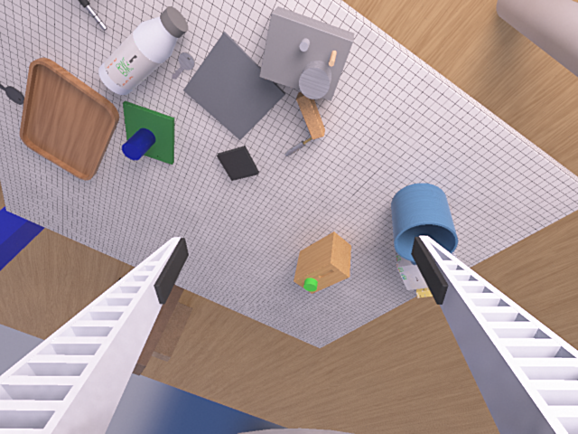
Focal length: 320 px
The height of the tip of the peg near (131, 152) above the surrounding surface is 5 centimetres.
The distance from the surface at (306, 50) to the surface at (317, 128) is 11 centimetres.
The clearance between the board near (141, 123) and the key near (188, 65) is 6 centimetres.
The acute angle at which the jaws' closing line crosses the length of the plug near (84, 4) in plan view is 62 degrees.
